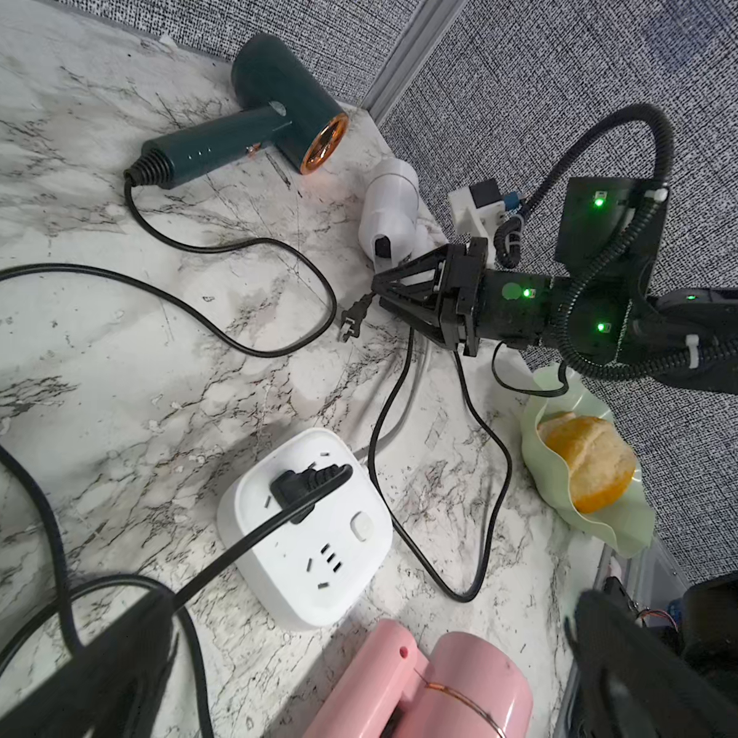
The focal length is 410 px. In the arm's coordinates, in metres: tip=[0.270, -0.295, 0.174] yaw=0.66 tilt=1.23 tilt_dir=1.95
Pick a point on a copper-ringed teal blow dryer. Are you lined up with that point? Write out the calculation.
Copper-ringed teal blow dryer: pixel (273, 120)
Where the gripper would land if lowered straight down: (156, 664)
Error right in the picture ≈ -0.030 m (measured parallel to the ground, though from here the point appears right of the landing spot)
Error up in the picture ≈ 0.404 m
Picture right, in the arm's axes = (cos(yaw), sin(yaw)) = (cos(0.66), sin(0.66)) = (0.790, 0.613)
Picture up, in the arm's axes = (-sin(yaw), cos(yaw)) = (-0.613, 0.790)
Move = error right × picture right + error up × picture up = -0.030 × (0.790, 0.613) + 0.404 × (-0.613, 0.790) = (-0.271, 0.301) m
Target = tip + move = (0.270, -0.295) + (-0.271, 0.301) = (-0.001, 0.006) m
Length of the move = √((-0.271)² + 0.301²) = 0.405 m
Lined up (within 0.02 m)? 0.405 ≥ 0.02, so no
